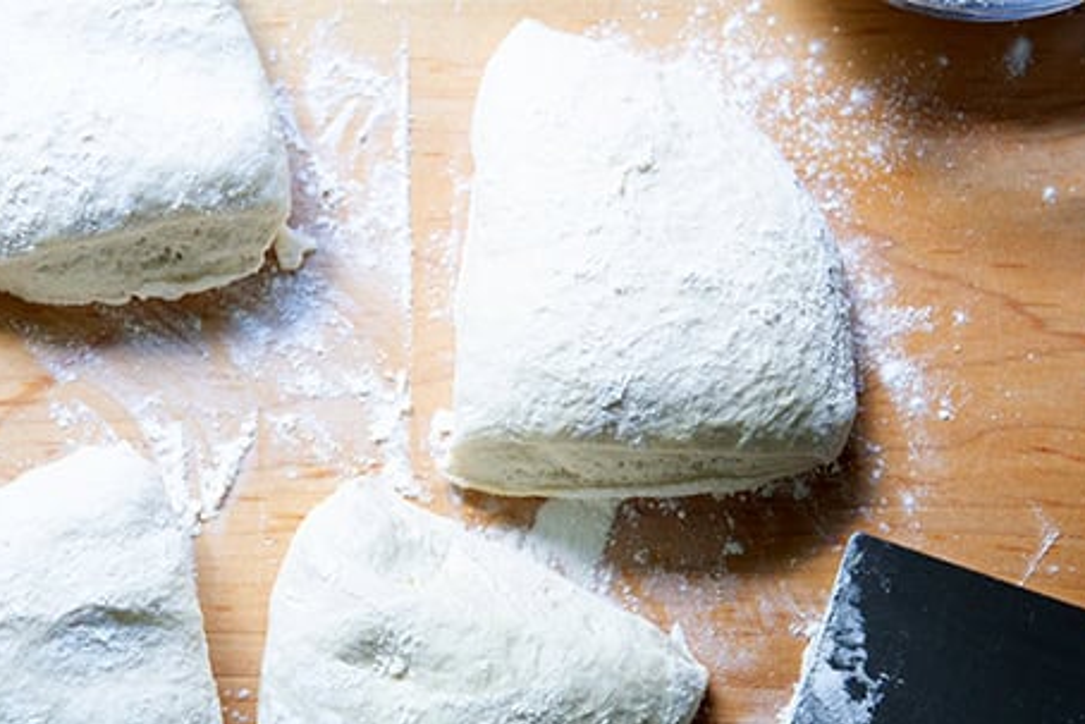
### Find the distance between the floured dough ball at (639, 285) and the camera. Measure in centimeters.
Estimated at 57.3 cm.

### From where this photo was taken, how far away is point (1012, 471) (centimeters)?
Looks like 60.5 cm.

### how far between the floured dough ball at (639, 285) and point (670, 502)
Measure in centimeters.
About 6.5 cm.

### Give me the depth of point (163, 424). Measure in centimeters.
It's roughly 59.9 cm from the lens.

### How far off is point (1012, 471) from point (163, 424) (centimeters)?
Somewhere around 23.3 cm.

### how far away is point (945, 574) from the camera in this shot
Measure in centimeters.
Somewhere near 58.4 cm.

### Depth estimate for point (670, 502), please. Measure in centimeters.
60.4 cm.

